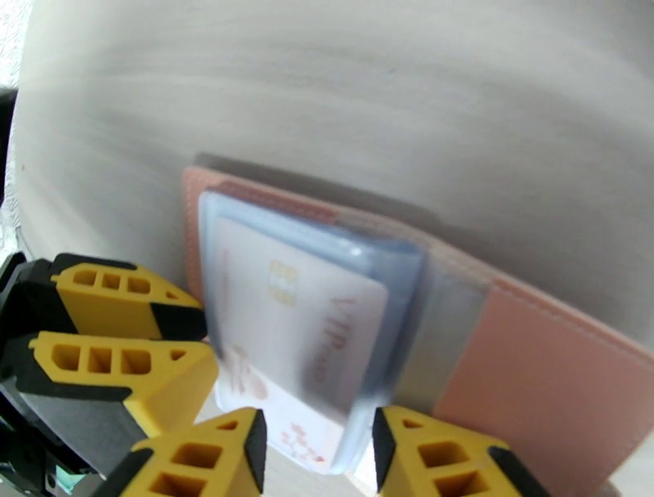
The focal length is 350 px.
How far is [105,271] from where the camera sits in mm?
115

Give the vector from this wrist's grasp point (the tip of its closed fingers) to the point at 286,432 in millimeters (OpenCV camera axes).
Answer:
(-16, 15, 20)

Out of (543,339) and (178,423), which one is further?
(178,423)

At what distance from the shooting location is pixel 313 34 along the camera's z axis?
7.7 cm

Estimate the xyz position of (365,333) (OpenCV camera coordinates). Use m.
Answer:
(0.009, 0.019, 0.080)

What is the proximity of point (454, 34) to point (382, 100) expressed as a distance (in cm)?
2.5

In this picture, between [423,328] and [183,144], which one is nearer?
[423,328]

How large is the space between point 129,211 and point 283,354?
0.106 meters

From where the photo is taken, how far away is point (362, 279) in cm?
7.7

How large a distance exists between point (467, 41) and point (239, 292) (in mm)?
91

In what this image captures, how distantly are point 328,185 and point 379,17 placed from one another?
4.7cm

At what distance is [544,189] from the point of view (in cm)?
6.3

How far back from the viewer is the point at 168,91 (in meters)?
0.109

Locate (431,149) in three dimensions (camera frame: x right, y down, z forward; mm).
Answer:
(24, -23, 73)

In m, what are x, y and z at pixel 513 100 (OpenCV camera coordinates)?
(0.041, -0.033, 0.060)

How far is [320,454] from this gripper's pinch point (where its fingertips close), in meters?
0.026

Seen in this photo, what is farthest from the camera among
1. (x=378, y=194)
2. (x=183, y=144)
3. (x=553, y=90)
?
(x=183, y=144)

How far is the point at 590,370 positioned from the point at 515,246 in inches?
1.39

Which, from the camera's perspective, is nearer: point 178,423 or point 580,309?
point 580,309

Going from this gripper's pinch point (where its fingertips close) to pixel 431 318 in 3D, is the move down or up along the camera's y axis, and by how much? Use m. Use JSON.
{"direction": "up", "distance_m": 0.033}

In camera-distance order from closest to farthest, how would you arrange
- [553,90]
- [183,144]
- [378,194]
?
[553,90] → [378,194] → [183,144]

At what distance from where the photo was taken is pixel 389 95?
0.242ft

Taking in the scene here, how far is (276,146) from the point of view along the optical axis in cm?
9.3

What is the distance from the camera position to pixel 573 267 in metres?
0.064

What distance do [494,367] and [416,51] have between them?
74 millimetres

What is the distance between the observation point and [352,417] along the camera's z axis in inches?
3.59

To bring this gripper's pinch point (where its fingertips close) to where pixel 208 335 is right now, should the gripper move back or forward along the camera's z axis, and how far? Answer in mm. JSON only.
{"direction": "forward", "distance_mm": 41}
